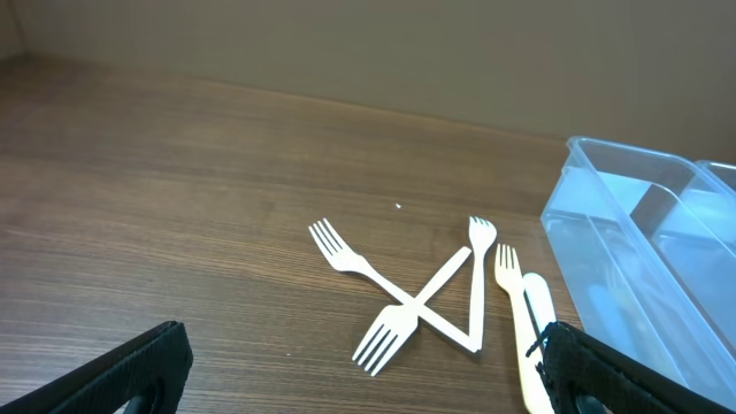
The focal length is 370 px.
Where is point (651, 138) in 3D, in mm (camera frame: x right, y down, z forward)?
(474, -116, 618)

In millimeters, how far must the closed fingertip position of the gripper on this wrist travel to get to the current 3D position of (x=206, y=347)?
198

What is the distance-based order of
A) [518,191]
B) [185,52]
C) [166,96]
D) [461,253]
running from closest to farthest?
1. [461,253]
2. [518,191]
3. [166,96]
4. [185,52]

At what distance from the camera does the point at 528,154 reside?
56.2cm

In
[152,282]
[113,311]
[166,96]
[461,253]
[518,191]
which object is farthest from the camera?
[166,96]

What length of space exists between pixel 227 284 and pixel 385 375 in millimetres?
140

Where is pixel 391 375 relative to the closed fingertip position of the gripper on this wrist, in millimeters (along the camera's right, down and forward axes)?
(17, 81, 159)

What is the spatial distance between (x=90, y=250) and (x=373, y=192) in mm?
265

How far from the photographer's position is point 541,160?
1.810 ft

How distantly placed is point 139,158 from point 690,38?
73.7cm

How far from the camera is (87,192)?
350 mm

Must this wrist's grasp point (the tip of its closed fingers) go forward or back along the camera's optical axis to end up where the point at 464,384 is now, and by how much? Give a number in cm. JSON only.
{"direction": "forward", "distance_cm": 16.2}

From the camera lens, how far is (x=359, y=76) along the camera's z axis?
0.58 metres

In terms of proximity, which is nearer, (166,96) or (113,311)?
(113,311)

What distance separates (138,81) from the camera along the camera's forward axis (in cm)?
55.5

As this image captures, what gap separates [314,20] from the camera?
535 millimetres

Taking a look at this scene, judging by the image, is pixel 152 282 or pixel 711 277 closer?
pixel 152 282

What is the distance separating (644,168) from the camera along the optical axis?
1.279 ft

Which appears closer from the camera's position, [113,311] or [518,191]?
[113,311]

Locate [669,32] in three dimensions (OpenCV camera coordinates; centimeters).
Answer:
(42.3, -24.6, 51.8)

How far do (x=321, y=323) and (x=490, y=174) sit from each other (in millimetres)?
322

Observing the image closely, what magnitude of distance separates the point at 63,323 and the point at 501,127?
60.5cm

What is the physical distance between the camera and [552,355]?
3.59 inches

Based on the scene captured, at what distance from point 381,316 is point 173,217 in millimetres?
212

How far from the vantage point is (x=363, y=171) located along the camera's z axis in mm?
451

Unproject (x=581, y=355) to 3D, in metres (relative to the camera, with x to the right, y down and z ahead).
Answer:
(0.045, 0.032, 0.079)

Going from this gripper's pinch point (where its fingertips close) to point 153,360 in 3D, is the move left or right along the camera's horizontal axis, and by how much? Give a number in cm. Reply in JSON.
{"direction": "left", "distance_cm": 4.6}
